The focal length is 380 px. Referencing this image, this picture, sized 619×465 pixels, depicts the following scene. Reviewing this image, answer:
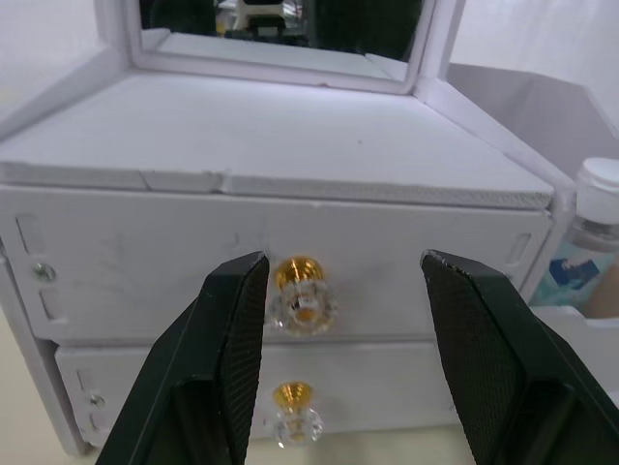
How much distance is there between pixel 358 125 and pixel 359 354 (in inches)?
3.47

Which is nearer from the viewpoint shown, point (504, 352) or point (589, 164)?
point (504, 352)

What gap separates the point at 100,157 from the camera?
0.316ft

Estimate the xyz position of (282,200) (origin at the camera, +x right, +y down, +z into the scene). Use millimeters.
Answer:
(-7, -8, 100)

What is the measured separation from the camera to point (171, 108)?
0.14m

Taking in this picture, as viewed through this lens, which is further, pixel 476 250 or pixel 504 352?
pixel 476 250

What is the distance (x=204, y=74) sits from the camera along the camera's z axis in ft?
0.65

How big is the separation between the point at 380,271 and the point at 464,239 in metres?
0.03

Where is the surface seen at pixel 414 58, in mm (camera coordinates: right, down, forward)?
(57, -93, 205)

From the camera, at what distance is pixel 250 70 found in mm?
198

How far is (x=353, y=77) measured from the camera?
205 millimetres

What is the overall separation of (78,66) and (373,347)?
152 millimetres

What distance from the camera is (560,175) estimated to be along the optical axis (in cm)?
12.0

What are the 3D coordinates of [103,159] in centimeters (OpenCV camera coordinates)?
(-5.2, -1.8, 9.5)

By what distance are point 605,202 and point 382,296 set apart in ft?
0.35

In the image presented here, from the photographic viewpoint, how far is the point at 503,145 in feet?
0.47

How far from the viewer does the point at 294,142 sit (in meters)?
0.12

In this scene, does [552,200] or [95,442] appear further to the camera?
[95,442]

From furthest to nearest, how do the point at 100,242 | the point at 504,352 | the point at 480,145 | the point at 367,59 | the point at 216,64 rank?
the point at 367,59 → the point at 216,64 → the point at 480,145 → the point at 100,242 → the point at 504,352

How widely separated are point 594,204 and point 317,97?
0.13 m

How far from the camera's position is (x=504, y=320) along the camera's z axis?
6.5cm

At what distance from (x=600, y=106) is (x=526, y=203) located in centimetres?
17.4

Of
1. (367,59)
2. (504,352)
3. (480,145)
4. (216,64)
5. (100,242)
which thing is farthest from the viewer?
(367,59)
